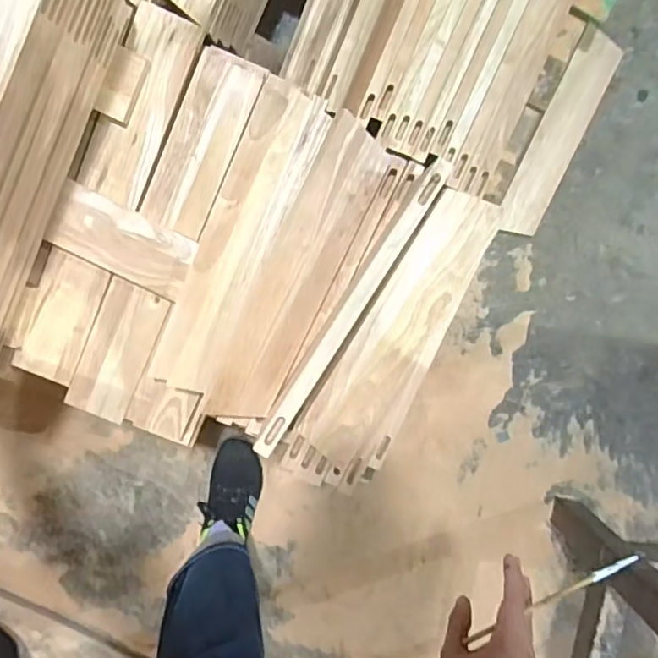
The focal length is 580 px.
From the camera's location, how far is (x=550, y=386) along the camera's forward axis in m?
1.100

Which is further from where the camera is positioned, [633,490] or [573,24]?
[633,490]

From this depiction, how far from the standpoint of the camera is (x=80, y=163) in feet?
2.309

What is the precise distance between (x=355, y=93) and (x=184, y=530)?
2.728 feet

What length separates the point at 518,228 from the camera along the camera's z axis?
41.38 inches

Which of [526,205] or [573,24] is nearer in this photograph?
[573,24]

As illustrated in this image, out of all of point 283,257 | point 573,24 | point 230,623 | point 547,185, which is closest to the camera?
point 283,257

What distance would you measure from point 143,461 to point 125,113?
0.642 meters

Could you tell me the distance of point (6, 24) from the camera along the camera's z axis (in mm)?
483

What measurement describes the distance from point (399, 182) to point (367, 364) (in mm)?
222

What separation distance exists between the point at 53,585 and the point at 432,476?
0.754 m

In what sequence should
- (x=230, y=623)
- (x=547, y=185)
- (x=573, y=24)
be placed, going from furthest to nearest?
1. (x=547, y=185)
2. (x=573, y=24)
3. (x=230, y=623)

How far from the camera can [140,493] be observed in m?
1.083

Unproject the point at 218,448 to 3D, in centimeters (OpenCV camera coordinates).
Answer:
(-20.4, 22.1, 106.9)

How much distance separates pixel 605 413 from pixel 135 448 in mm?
897

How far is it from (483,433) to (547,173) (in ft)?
1.616

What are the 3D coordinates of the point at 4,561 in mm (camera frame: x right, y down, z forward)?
(-611, 437, 1089)

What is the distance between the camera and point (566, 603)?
3.853ft

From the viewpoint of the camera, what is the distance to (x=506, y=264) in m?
1.062

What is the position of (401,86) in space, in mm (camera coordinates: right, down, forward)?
(104, -348, 830)

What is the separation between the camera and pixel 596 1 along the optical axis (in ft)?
3.006

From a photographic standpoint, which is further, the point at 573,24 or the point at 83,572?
the point at 83,572

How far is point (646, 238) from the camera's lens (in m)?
1.086
